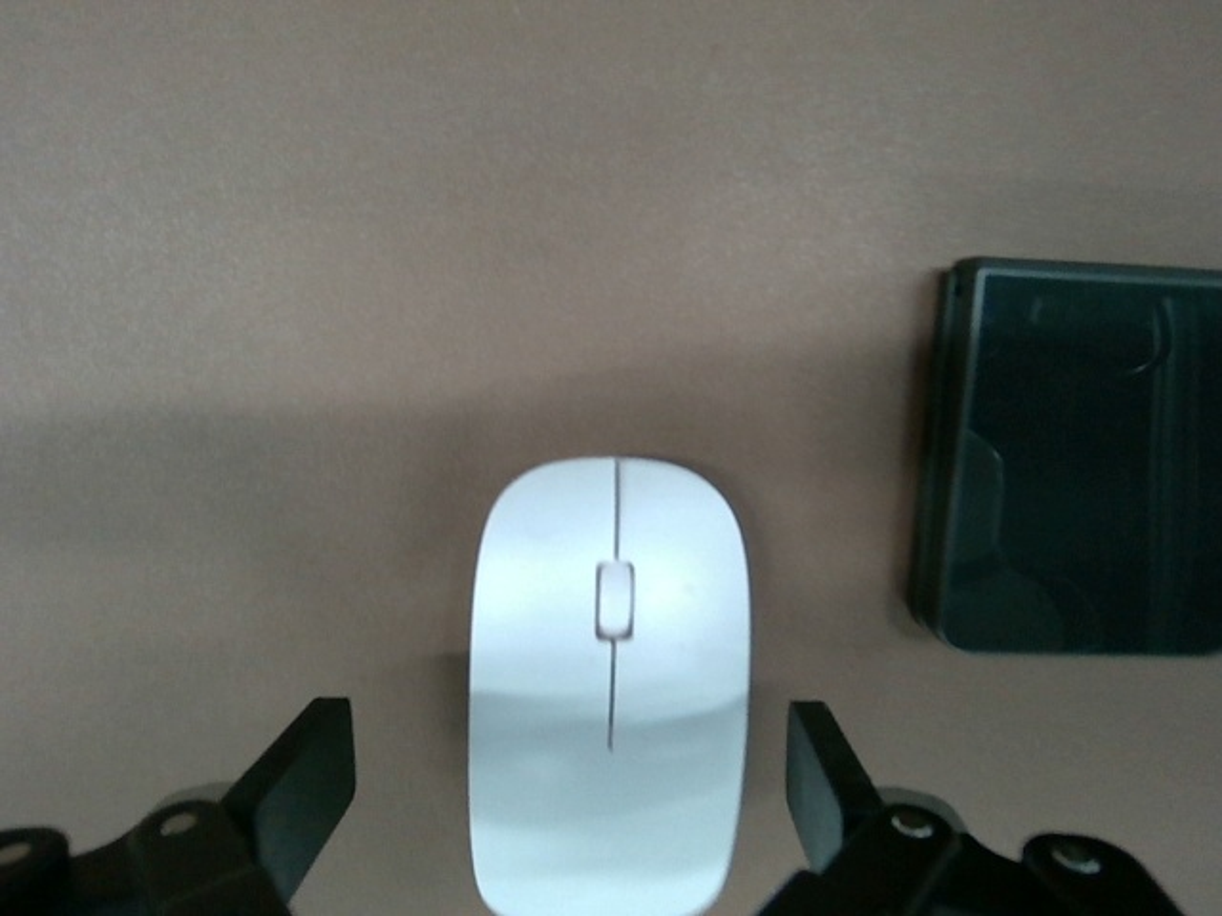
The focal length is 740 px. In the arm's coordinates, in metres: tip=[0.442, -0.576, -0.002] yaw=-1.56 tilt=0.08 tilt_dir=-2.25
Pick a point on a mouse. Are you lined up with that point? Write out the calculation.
Mouse: at (613, 582)
Spot straight below the gripper: (570, 745)
Error right in the picture: about 0.010 m
Error up in the picture: about 0.043 m
Picture right, in the arm's axes = (cos(yaw), sin(yaw)) = (cos(-1.56), sin(-1.56)) = (0.011, -1.000)
Picture up, in the arm's axes = (-sin(yaw), cos(yaw)) = (1.000, 0.011)
Move = error right * picture right + error up * picture up = 0.010 * (0.011, -1.000) + 0.043 * (1.000, 0.011) = (0.043, -0.010) m
Goal = tip + move = (0.442, -0.576) + (0.043, -0.010) = (0.485, -0.586) m
Distance to move = sqrt(0.043^2 + (-0.010)^2) = 0.044 m
Lined up (within 0.02 m)? 0.044 >= 0.02, so no
